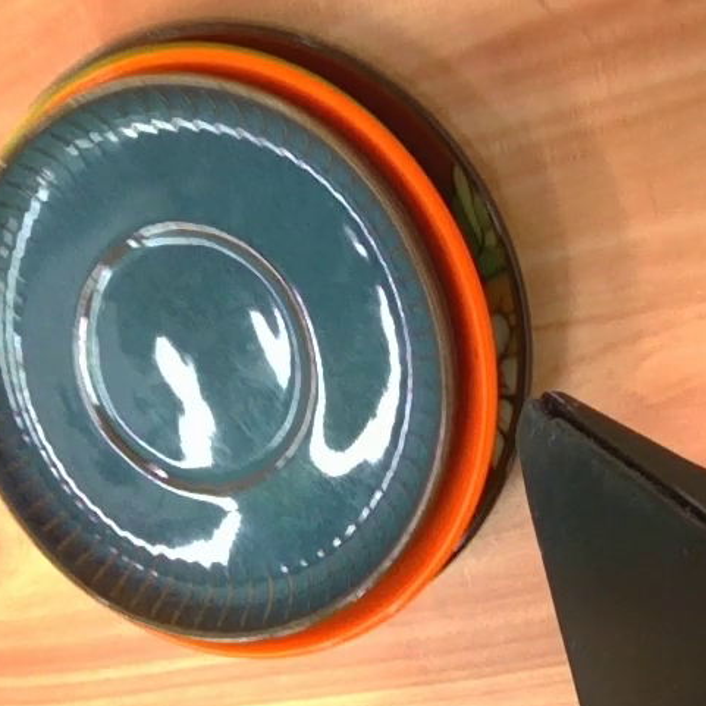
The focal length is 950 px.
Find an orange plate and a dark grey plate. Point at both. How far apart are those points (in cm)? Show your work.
Orange plate: at (480, 380), depth ~ 20.1 cm
Dark grey plate: at (217, 361), depth ~ 21.6 cm
Offset across the image ~ 5.6 cm
Depth offset = 21.6 - 20.1 = 1.5 cm
Straight-line distance = sqrt(offset across the image**2 + depth offset**2) = sqrt(5.6**2 + 1.5**2) = 5.8 cm
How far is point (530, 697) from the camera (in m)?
0.243
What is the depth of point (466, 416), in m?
0.203
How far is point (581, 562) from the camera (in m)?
0.121
